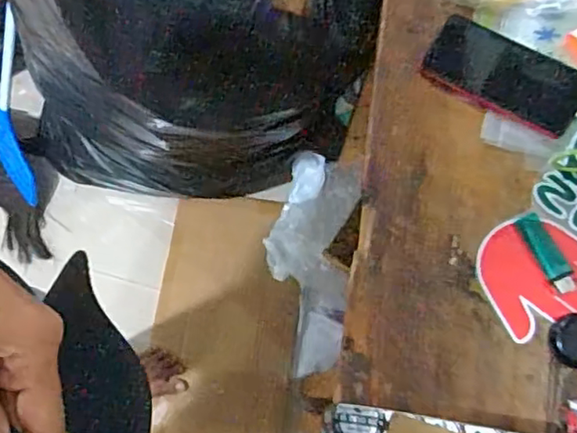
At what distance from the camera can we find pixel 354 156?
118.3 cm

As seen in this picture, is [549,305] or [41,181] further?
[41,181]

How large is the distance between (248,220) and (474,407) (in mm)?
810

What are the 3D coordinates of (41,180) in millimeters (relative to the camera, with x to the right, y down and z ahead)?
(-577, -85, 1351)

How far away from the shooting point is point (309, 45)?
2.487 feet

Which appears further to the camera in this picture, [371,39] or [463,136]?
[371,39]

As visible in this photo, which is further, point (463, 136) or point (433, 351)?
point (463, 136)

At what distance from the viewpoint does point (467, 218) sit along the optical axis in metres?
0.60

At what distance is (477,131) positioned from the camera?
62.9 centimetres

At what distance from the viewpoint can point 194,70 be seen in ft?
2.55

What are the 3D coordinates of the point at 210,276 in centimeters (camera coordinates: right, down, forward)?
(-17.4, 13.3, 131.1)

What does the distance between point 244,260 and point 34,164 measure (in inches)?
21.31

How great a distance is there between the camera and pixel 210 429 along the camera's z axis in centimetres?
122.4

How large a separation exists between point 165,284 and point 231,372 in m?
0.24

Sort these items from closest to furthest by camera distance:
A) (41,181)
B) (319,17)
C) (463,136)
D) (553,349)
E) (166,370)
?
(553,349) < (463,136) < (319,17) < (166,370) < (41,181)

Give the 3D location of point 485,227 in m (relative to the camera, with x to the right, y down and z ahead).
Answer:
(0.186, 0.011, 0.600)

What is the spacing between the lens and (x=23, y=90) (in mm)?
1420

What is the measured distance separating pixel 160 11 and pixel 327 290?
69.3 centimetres

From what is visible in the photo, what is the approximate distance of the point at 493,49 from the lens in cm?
64.9

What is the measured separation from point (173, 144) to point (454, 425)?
65.6 cm

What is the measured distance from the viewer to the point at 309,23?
0.73 meters

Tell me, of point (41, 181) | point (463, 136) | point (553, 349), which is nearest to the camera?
point (553, 349)

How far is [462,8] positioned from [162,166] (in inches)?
25.27
